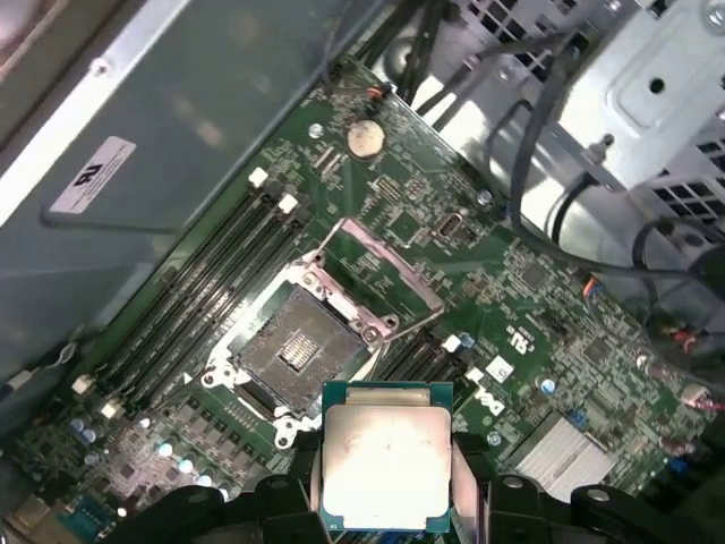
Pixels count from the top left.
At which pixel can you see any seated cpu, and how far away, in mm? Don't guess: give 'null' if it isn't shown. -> null
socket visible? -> yes
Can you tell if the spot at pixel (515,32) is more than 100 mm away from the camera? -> yes
